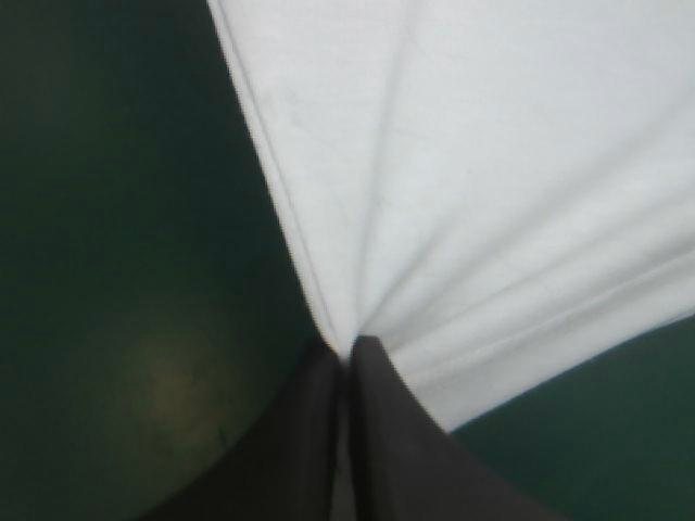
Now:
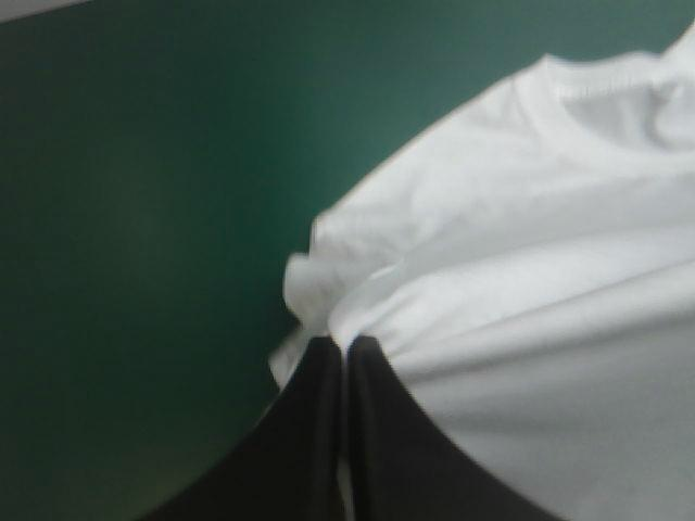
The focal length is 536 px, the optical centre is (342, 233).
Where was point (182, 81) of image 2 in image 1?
out of view
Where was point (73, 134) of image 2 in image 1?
out of view
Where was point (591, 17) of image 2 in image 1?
out of view
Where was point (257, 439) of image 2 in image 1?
on the gripper
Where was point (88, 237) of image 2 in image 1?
out of view
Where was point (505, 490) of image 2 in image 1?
on the gripper
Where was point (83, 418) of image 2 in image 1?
out of view
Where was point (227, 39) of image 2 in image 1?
out of view
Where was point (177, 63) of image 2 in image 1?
out of view
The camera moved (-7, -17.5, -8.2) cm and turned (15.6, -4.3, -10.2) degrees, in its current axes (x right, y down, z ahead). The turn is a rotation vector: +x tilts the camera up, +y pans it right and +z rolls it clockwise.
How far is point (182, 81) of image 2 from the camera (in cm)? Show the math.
In image 1: out of view, so can't triangulate
Depth ~ 42.5 cm
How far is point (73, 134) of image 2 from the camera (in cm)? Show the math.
In image 1: out of view, so can't triangulate
Depth ~ 42.2 cm
